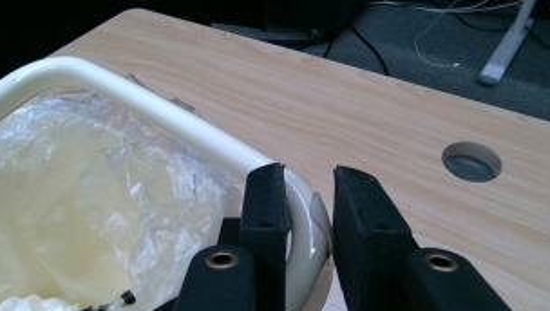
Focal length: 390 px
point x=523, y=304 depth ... 26.0 cm
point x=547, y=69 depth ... 143.5 cm
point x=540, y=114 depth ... 128.0 cm
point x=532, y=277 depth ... 27.2 cm
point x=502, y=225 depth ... 30.3 cm
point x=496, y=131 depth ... 37.3 cm
